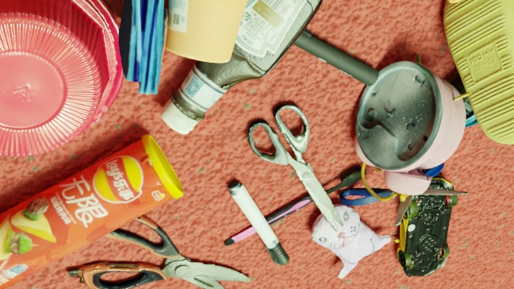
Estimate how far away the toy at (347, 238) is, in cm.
89.8
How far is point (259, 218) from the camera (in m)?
0.833
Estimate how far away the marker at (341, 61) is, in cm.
75.4
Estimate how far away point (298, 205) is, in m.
0.855
